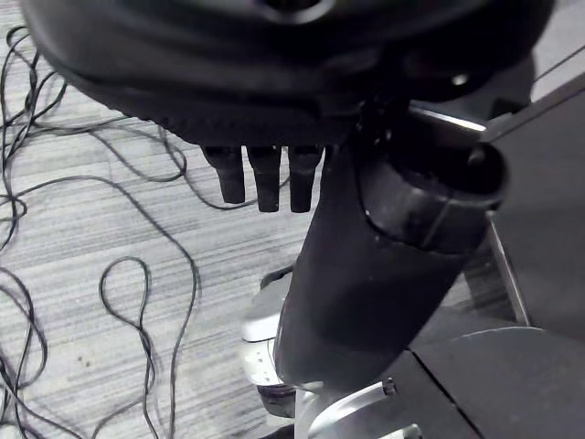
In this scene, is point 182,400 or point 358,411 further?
point 182,400

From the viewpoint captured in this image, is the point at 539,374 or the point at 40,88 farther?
the point at 40,88

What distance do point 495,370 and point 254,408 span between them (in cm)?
51.7

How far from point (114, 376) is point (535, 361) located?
630mm

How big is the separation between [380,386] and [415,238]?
131 millimetres

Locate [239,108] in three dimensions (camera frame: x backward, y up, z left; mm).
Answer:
(-56, 25, 13)

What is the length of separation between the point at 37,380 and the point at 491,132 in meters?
0.85

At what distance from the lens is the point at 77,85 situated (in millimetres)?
50

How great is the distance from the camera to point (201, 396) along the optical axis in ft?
1.75

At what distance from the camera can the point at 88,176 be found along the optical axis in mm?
567

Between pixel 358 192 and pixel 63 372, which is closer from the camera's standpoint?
pixel 358 192

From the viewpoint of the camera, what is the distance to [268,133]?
0.07 metres

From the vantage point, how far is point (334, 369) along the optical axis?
5.06 inches

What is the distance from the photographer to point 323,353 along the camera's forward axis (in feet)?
0.40

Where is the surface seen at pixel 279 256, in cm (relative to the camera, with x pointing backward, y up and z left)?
(-61.7, -5.5, 5.8)

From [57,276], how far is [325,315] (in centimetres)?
63.5

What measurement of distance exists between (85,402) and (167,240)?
1.057 ft

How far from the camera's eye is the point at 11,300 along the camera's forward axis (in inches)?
19.52

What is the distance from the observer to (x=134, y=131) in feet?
1.98

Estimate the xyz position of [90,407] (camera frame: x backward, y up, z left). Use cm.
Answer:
(-49.3, -31.6, 38.9)

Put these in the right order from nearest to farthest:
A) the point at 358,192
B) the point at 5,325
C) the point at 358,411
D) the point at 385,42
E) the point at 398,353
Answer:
the point at 385,42
the point at 358,192
the point at 398,353
the point at 358,411
the point at 5,325

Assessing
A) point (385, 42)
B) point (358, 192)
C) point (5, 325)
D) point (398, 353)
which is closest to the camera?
point (385, 42)

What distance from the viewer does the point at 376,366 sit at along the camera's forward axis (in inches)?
4.76
